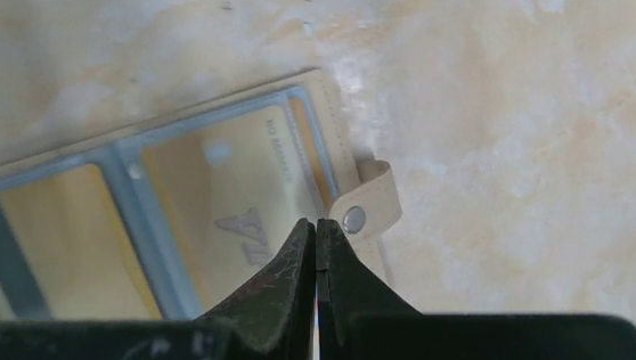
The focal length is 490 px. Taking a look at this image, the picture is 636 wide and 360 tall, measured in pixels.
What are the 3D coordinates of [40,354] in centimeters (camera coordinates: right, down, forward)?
(-1.8, 1.1, 3.3)

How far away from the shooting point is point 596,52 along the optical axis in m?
0.209

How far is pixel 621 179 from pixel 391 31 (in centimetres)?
13.3

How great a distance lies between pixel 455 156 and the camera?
20.8cm

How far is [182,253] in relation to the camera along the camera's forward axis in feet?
0.643

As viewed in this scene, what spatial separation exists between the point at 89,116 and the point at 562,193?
0.201 metres

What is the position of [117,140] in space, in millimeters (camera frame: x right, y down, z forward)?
(-73, -15, 182)

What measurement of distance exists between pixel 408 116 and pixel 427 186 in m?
0.031

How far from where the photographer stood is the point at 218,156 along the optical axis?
190 mm

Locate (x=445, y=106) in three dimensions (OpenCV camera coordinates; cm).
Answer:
(5.3, -3.1, 20.2)

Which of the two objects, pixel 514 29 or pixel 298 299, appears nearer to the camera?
pixel 298 299

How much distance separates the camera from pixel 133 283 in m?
0.195

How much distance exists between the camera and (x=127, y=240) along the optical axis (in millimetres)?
191

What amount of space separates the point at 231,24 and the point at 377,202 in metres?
0.089

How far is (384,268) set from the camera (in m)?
0.214

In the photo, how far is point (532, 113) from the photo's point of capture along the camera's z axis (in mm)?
210

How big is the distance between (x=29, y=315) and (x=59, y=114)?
7.8 cm

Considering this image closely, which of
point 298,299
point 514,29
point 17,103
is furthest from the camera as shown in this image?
point 514,29

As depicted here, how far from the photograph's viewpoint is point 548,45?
0.205 meters

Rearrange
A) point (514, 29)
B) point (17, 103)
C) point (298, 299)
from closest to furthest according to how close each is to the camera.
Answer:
point (298, 299)
point (17, 103)
point (514, 29)

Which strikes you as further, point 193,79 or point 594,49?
point 594,49

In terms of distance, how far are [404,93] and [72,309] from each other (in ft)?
0.508

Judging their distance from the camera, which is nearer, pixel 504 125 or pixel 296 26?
pixel 296 26
